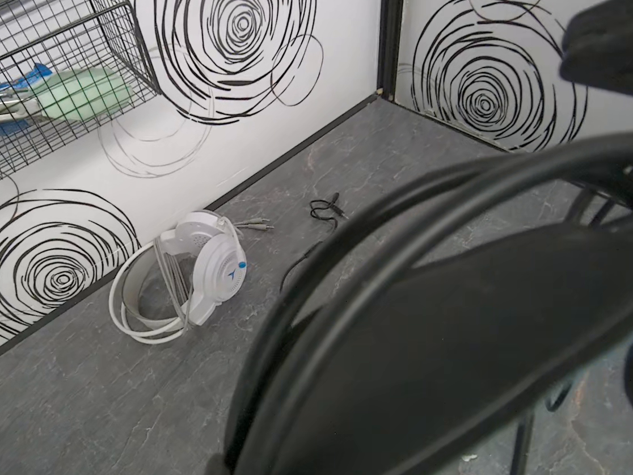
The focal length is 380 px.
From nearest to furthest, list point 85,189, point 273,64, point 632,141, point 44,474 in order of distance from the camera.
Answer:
point 632,141 → point 44,474 → point 85,189 → point 273,64

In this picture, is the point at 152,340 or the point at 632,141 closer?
the point at 632,141

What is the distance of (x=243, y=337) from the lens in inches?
21.00

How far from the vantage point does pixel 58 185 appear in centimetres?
52.8

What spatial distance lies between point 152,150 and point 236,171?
18.2 centimetres

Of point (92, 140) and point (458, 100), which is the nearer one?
point (92, 140)

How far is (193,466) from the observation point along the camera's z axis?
16.91 inches

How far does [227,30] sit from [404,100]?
451 millimetres

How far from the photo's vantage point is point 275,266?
608 millimetres

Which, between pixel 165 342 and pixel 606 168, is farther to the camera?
pixel 165 342

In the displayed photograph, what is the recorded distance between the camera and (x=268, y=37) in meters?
0.653

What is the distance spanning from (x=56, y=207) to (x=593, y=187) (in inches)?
25.69

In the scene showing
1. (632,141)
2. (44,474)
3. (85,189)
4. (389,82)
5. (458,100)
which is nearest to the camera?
(632,141)

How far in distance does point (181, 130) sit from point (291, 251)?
0.271 metres

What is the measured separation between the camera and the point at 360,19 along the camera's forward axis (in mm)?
773

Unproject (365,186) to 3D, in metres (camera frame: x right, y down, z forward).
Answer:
(0.078, -0.082, 0.700)

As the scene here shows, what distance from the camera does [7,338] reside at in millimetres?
571

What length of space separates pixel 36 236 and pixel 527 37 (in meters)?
0.822

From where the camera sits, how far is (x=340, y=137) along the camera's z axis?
0.793m

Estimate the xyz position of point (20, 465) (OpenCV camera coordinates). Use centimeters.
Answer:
(-39.5, 28.6, 42.9)

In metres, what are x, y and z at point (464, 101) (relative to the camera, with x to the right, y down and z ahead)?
(0.268, -0.240, 0.804)

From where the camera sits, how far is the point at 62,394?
0.487m

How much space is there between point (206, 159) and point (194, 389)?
1.275 ft
